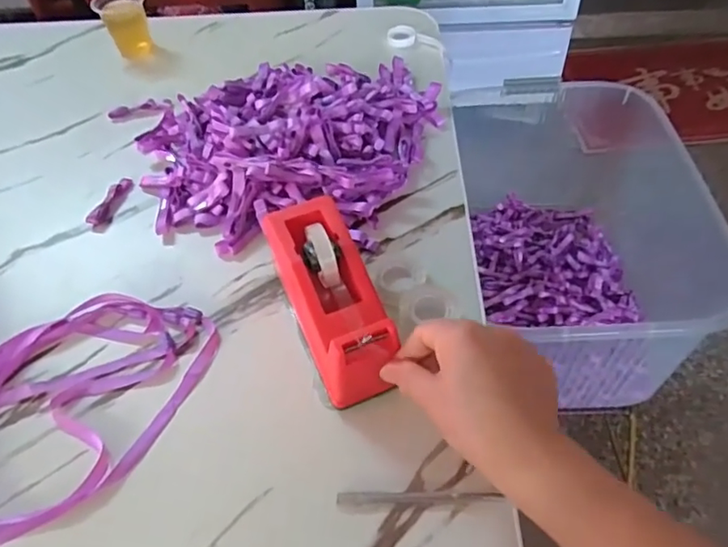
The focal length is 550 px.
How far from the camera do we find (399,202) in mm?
536

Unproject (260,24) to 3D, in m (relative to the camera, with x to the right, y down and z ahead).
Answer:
(-0.142, -0.342, 0.758)

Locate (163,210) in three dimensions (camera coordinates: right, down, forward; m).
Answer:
(-0.191, -0.060, 0.527)

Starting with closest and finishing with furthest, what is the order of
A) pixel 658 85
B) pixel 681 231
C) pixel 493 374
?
pixel 493 374 < pixel 681 231 < pixel 658 85

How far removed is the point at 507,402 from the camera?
0.292 meters

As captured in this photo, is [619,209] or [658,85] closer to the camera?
[619,209]

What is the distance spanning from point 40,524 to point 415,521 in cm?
24.0

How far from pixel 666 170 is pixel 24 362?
33.46 inches

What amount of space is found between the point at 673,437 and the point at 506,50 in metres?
1.123

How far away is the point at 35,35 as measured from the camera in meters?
0.772

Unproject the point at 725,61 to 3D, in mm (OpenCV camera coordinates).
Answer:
(1355, -792, 2063)

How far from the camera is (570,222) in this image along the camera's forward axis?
101.9 centimetres

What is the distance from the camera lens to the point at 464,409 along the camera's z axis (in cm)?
29.9

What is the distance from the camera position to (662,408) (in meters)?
1.172

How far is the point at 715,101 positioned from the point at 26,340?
212.6cm

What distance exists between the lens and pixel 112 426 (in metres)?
0.395

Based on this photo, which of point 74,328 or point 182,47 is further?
point 182,47

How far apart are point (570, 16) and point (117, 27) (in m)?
1.289

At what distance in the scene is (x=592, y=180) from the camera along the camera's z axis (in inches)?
68.63

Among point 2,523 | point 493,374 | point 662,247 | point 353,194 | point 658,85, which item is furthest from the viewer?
point 658,85

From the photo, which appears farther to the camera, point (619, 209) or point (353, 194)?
point (619, 209)

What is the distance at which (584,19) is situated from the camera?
2.476 meters

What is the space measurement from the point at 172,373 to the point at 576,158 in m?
1.660
